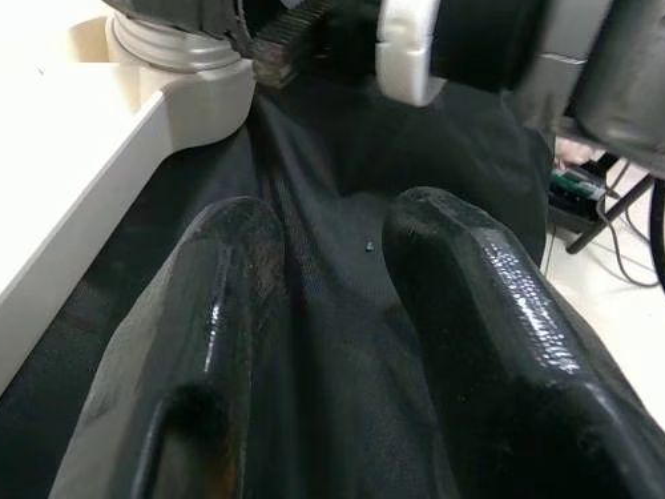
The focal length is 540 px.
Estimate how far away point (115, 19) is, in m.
0.192
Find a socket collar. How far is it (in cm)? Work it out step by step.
Position in the image: (181, 61)
Edges: (108, 31), (228, 64)
Apparent size = sqrt((228 - 108)^2 + (64 - 31)^2) = 124 px
Actual size ≈ 4.5 cm
Distance from the camera = focal length * actual size / apparent size = 540 * 4.5 / 124 = 19.6 cm
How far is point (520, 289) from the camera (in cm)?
6.4
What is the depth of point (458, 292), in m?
0.069
